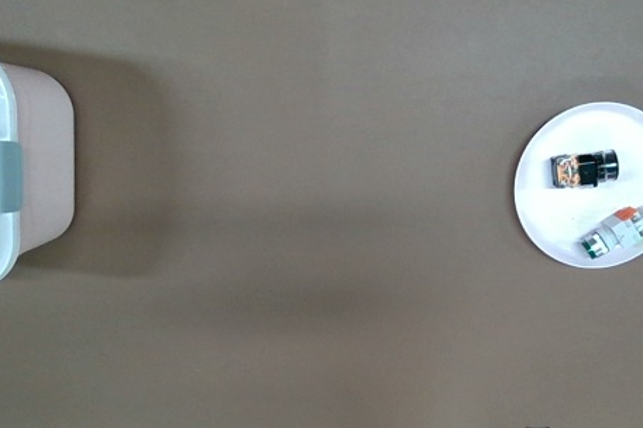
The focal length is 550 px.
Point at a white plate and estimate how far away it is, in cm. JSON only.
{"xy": [557, 217], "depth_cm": 62.2}
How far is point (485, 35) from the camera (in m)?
0.587
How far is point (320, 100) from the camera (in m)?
0.608
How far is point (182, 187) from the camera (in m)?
0.637
